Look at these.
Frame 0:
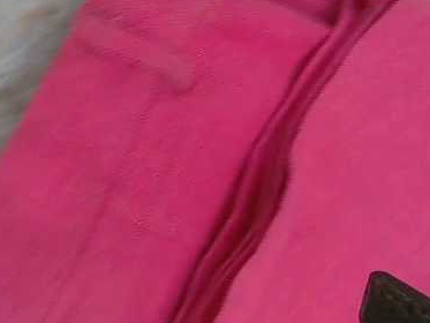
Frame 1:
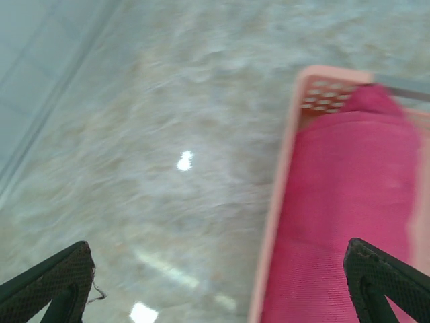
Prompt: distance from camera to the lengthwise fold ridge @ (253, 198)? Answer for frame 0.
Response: The camera sees the lengthwise fold ridge @ (253, 198) at a depth of 19.9 centimetres.

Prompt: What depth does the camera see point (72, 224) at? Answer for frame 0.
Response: Point (72, 224) sits 16.8 centimetres from the camera.

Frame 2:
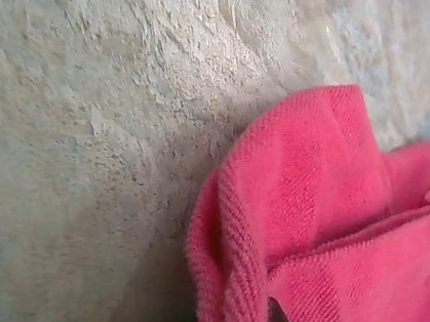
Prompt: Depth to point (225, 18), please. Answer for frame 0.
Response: Relative to the camera, point (225, 18) sits at a depth of 17.8 centimetres.

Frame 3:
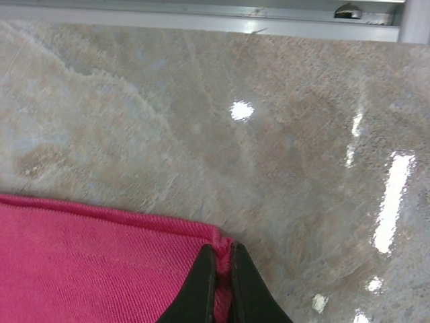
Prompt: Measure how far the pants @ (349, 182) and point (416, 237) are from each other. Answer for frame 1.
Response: In the real scene, the pants @ (349, 182) and point (416, 237) are separated by 14.9 centimetres, point to point.

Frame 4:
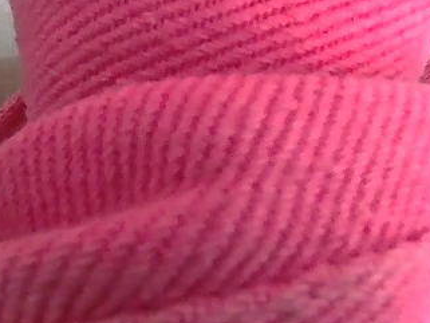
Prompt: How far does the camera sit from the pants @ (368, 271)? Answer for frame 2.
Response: The pants @ (368, 271) appear at a camera distance of 13.9 centimetres.

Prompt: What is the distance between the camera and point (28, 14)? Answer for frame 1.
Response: The camera is separated from point (28, 14) by 31.4 centimetres.

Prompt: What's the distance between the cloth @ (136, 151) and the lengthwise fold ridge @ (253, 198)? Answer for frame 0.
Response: A string stretched from the cloth @ (136, 151) to the lengthwise fold ridge @ (253, 198) would measure 5.5 centimetres.

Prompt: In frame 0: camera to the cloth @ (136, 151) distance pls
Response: The distance between the camera and the cloth @ (136, 151) comes out to 17.8 centimetres.

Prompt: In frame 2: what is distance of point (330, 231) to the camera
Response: Point (330, 231) lies at roughly 13.8 centimetres from the camera.

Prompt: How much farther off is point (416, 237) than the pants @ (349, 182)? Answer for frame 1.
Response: Relative to the camera, point (416, 237) is deeper than the pants @ (349, 182) by 7.6 centimetres.

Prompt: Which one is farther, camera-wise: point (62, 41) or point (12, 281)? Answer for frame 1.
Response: Looking at point (62, 41) and point (12, 281), the one further back is point (62, 41).

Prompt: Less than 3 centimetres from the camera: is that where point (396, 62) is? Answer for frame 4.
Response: Nope.

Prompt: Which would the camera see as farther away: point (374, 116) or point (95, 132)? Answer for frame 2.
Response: Between point (95, 132) and point (374, 116), the one that lies farther from the camera is point (374, 116).

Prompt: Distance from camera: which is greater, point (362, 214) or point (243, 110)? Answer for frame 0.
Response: Depth comparison of point (362, 214) and point (243, 110): the farther is point (362, 214).

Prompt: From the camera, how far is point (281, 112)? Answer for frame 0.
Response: From where the picture was taken, point (281, 112) is about 20.1 centimetres away.

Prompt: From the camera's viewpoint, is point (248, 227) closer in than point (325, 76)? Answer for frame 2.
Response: Yep.

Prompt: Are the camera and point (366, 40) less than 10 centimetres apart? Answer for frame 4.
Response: Yep.

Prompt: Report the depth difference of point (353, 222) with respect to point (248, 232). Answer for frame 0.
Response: The distance from the camera to point (353, 222) exceeds that to point (248, 232) by 4.2 centimetres.

